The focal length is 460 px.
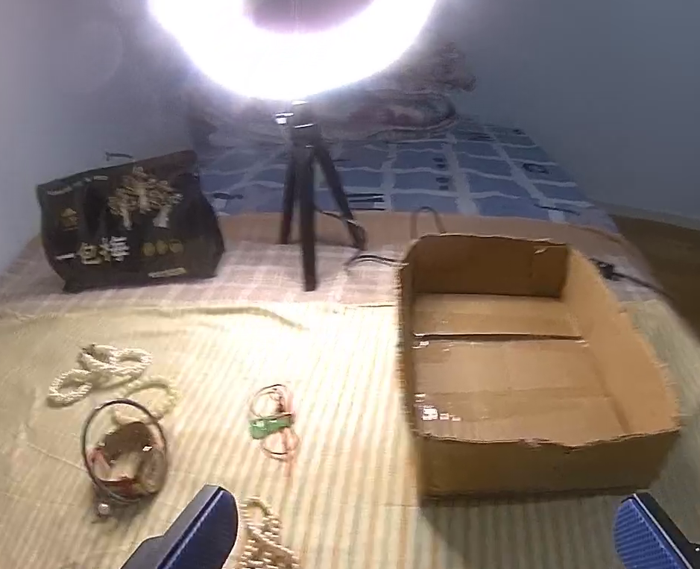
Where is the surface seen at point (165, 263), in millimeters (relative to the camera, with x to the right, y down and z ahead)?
(-221, -30, 517)

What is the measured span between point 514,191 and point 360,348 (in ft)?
1.965

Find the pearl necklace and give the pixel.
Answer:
(263, 558)

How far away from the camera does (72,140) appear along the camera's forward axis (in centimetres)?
76.5

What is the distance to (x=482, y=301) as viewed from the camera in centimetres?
44.0

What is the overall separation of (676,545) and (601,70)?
1841 mm

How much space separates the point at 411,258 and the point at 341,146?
81.2 centimetres

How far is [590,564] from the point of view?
0.198m

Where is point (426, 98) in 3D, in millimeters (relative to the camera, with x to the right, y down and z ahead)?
(185, -502, 1147)

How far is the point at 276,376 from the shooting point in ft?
1.191

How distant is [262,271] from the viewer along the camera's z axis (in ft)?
1.745

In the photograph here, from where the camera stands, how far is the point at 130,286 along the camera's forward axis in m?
0.526

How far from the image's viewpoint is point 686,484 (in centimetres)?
23.3

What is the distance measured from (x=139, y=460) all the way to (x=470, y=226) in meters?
0.513

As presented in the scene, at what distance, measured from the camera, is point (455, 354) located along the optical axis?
0.368 metres

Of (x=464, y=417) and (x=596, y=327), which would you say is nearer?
(x=464, y=417)

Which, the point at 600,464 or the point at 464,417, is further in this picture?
the point at 464,417
